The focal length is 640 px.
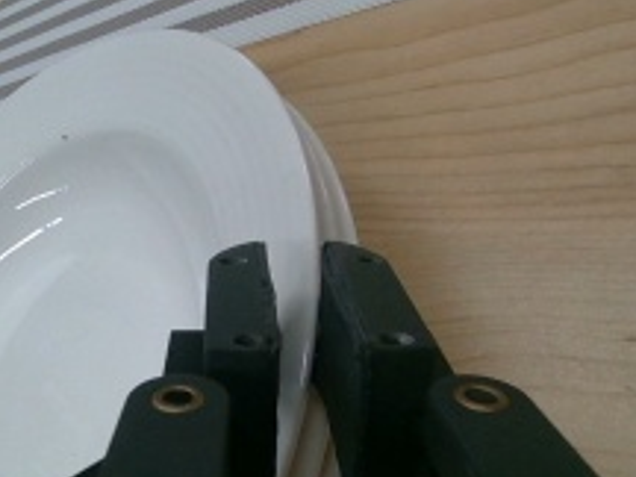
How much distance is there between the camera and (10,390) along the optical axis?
0.200 meters

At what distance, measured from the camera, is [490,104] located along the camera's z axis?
0.590ft

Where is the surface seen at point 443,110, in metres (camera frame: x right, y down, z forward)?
(0.034, -0.036, 0.187)

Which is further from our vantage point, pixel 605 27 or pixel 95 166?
pixel 95 166

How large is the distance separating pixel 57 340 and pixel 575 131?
161 mm

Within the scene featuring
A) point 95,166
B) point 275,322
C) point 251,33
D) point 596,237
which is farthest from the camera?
point 251,33

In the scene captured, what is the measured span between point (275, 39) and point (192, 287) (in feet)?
0.374

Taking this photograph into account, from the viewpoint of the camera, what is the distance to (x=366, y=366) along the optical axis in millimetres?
74

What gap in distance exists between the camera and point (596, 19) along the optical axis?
0.175 meters

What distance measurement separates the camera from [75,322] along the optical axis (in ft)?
0.645

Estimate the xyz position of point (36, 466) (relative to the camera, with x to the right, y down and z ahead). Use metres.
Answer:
(-0.084, 0.068, 0.180)

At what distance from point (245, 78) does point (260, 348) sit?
8.6 cm

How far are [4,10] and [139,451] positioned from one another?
45.7cm

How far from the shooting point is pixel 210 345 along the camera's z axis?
0.246ft

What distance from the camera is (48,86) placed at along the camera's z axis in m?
0.209

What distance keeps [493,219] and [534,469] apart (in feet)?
0.353

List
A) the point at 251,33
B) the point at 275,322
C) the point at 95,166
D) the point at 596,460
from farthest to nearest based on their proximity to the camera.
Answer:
the point at 251,33 → the point at 95,166 → the point at 596,460 → the point at 275,322

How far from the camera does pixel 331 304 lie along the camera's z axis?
88 millimetres

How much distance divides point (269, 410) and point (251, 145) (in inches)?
2.64

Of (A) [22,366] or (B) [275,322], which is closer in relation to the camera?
(B) [275,322]

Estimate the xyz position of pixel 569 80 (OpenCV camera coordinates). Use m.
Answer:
(0.062, -0.039, 0.171)

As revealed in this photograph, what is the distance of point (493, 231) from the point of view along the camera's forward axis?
0.162 meters

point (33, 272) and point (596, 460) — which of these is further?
point (33, 272)
